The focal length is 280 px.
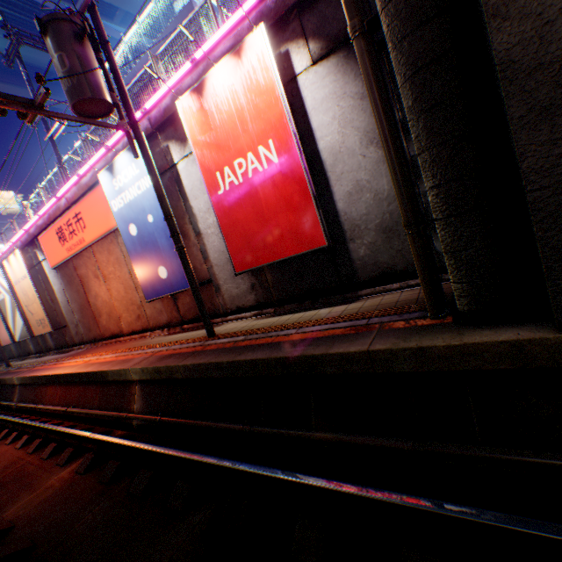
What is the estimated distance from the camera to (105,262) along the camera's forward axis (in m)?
11.4

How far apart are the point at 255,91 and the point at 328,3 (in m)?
1.97

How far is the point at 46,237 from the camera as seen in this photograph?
13.2 m

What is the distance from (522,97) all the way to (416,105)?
999 mm

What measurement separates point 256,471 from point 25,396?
13.6 m

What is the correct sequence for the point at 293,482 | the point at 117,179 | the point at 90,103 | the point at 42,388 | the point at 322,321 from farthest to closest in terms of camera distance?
1. the point at 42,388
2. the point at 117,179
3. the point at 90,103
4. the point at 322,321
5. the point at 293,482

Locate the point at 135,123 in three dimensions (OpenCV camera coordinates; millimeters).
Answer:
(-3390, -3677, 6555)

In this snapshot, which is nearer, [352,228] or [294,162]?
[294,162]

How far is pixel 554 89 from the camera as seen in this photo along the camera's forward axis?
2279 mm

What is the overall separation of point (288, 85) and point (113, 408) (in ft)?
29.3

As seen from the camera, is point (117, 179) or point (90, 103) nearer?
point (90, 103)

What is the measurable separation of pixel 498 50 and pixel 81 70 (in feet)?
22.7

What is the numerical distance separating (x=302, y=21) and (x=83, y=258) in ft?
39.2

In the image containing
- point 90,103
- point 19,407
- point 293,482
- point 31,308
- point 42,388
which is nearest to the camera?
point 293,482

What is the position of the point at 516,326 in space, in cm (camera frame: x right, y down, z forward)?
(252, 48, 300)

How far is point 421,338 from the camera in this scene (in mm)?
3430

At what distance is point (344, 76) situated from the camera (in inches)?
213

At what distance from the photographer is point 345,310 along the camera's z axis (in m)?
5.64

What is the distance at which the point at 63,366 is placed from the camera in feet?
34.6

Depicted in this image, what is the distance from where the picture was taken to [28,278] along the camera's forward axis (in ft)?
46.5

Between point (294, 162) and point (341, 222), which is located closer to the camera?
point (294, 162)

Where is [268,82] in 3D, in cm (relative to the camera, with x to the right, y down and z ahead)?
(-25, -389, 552)

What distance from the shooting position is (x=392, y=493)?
8.39 feet
